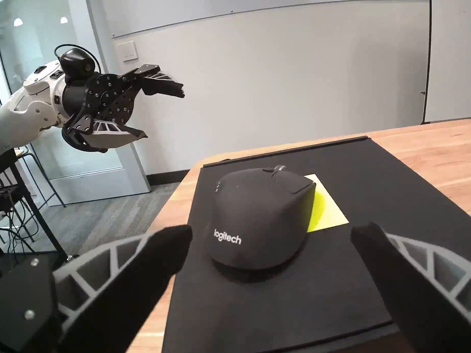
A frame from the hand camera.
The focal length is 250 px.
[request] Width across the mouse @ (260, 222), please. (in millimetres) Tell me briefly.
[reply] The real-world width of the mouse @ (260, 222) is close to 66 mm.
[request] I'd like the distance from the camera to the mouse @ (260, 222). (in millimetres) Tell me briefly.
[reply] The distance between the lens and the mouse @ (260, 222) is 145 mm.
